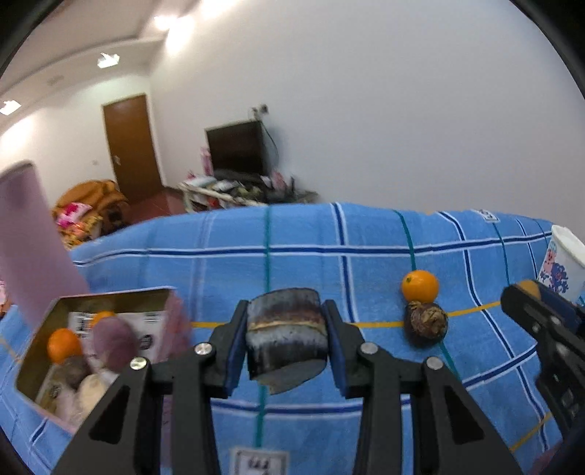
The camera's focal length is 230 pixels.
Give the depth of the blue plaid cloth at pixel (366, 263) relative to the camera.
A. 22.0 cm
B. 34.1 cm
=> A
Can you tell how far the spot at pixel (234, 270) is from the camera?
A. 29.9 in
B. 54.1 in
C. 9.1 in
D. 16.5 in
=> C
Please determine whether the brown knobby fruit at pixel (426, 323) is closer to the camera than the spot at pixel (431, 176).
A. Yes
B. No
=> A
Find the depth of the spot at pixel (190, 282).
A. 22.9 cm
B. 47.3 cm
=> A
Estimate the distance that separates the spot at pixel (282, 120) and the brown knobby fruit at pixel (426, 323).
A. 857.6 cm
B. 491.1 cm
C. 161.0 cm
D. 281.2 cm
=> C
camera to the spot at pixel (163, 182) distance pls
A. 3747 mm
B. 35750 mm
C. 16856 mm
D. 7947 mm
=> A
